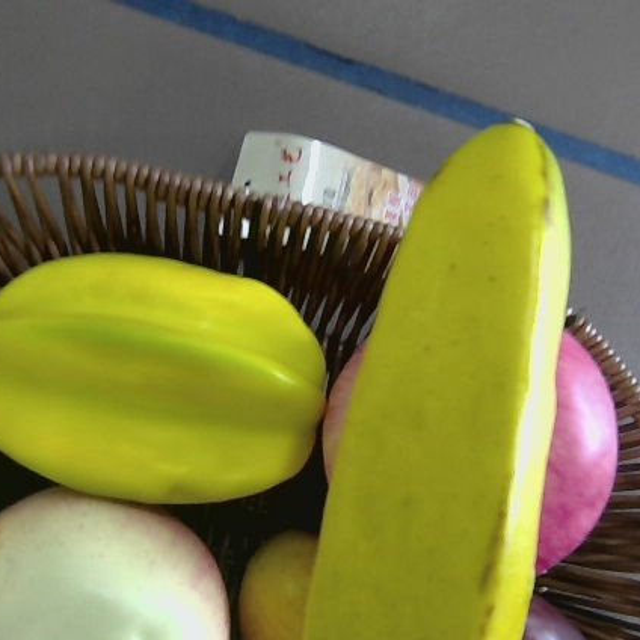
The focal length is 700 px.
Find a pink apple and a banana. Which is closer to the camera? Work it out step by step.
Pink apple: at (77, 610), depth ≈ 16.6 cm
Banana: at (429, 527), depth ≈ 11.7 cm
Depths: 11.7 < 16.6
Closer: banana
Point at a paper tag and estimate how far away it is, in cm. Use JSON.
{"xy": [292, 166], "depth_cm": 25.3}
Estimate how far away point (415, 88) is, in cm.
27.0
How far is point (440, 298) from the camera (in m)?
0.13
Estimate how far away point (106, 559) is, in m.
0.17
